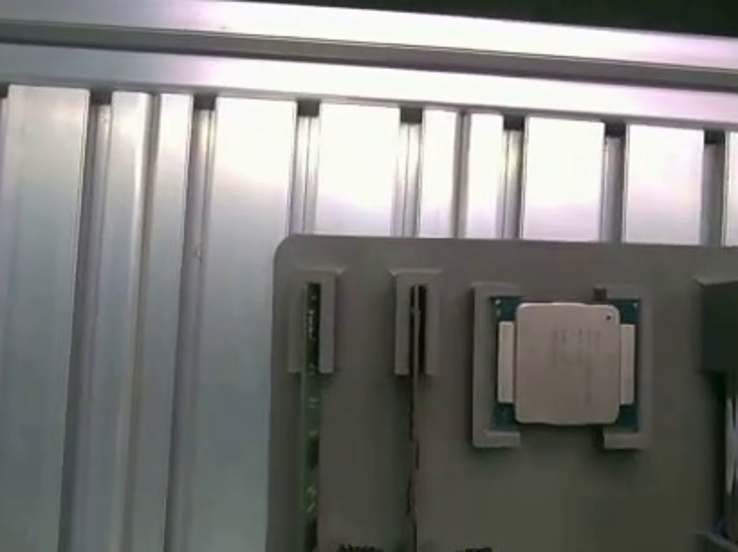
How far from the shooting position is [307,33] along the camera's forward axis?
27.8 centimetres

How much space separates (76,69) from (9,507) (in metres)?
0.17

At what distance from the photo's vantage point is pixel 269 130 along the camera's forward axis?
0.28 metres

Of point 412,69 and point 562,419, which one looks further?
point 412,69

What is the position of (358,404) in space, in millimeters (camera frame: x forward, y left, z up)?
(261, 4, -48)

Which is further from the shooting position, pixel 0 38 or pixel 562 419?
pixel 0 38

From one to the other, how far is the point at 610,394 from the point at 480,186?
9.2 cm

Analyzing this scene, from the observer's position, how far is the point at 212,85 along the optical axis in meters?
0.28

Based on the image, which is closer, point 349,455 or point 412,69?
point 349,455

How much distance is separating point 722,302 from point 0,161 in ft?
0.90

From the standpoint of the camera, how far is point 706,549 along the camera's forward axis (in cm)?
25.3

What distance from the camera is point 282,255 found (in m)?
0.27

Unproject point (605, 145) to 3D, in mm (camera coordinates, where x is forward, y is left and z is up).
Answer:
(279, -93, 51)

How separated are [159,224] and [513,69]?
151 millimetres

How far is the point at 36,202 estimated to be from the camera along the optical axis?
0.27m

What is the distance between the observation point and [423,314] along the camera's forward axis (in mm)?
242

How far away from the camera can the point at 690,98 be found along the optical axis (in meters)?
0.28

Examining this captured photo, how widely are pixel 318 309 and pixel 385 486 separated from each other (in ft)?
0.23

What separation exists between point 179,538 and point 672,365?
196 mm

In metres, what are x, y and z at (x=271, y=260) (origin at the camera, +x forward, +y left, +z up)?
(0.271, 0.037, 0.006)

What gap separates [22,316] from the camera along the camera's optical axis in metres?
0.27
